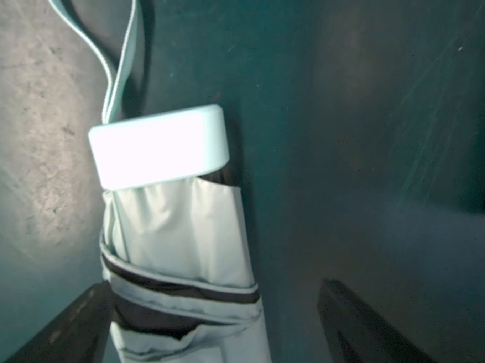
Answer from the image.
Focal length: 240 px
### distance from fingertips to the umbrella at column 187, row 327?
Close to 2 centimetres.

